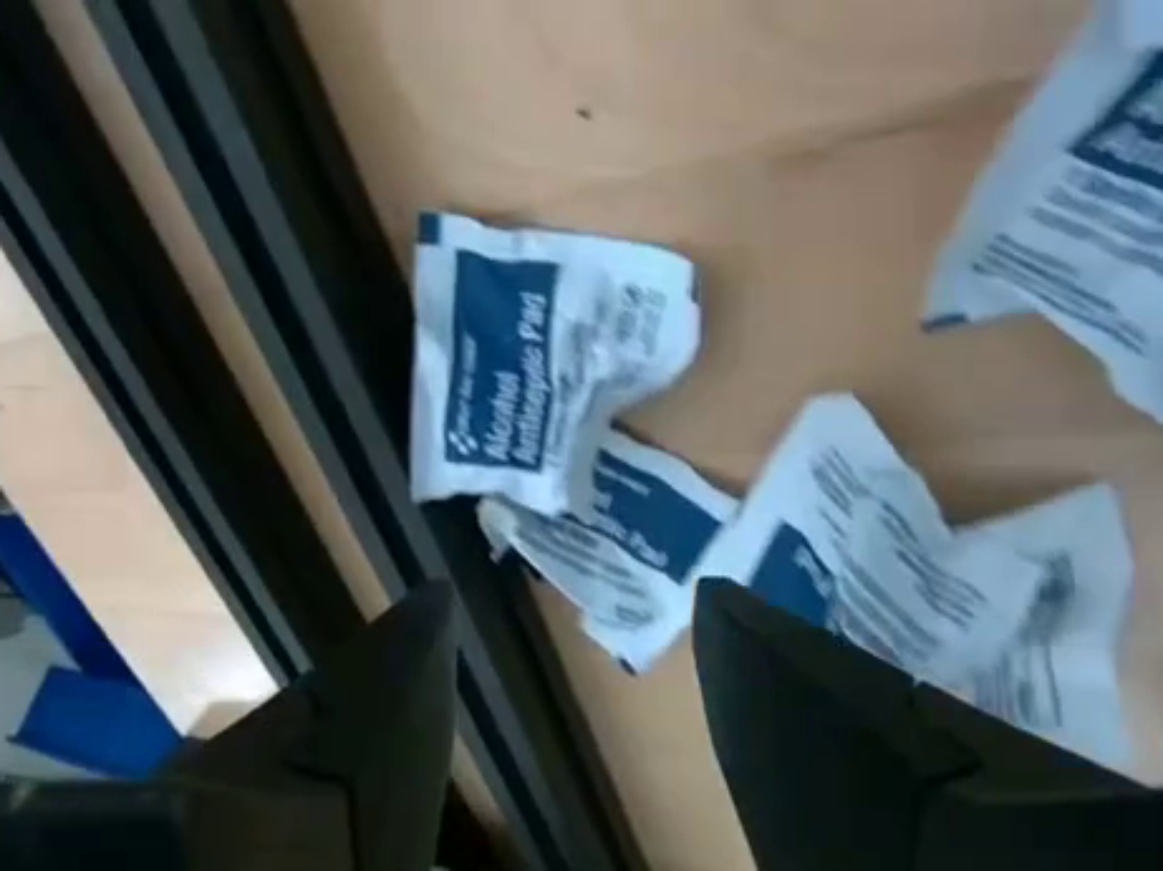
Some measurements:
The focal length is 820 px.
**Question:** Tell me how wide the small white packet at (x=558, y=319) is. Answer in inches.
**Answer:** 1.6

